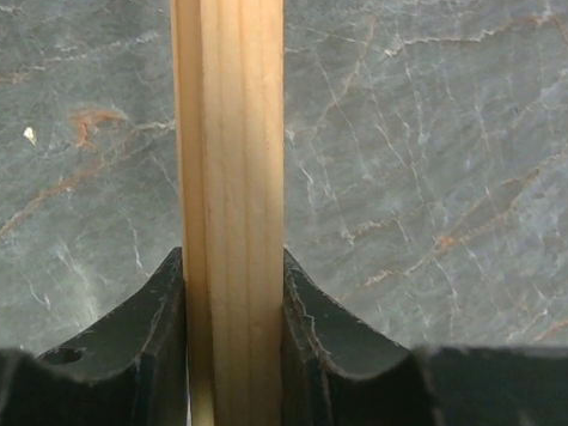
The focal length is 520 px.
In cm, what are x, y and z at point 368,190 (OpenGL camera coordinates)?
(3.8, 1.0, -24.0)

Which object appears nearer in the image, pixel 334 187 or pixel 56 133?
pixel 56 133

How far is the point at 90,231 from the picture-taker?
0.19 metres

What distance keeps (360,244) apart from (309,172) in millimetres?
46

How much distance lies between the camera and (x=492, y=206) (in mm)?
279

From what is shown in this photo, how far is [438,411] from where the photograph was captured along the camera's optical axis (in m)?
0.04

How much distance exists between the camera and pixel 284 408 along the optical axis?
105 mm

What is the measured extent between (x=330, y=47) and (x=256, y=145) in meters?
0.14

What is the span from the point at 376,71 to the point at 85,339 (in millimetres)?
183

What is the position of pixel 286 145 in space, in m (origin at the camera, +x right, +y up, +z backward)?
(0.001, 0.028, -0.216)

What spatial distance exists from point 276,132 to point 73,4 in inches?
4.49

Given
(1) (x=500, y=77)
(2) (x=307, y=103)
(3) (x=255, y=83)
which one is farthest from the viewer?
(1) (x=500, y=77)

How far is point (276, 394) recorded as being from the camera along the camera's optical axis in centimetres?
10.8

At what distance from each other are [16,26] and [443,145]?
0.626ft

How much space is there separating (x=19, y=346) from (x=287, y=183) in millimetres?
122

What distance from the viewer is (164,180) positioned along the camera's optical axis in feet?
0.64

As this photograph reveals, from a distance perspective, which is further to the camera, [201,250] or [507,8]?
[507,8]

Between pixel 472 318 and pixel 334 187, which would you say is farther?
pixel 472 318

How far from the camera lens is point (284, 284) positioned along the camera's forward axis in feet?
0.36

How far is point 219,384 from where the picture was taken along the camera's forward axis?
0.10m

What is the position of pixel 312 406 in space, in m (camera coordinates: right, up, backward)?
(0.003, -0.024, -0.067)

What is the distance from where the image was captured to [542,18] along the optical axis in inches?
10.47

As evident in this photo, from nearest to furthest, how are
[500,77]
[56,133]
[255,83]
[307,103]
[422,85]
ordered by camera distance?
[255,83] < [56,133] < [307,103] < [422,85] < [500,77]
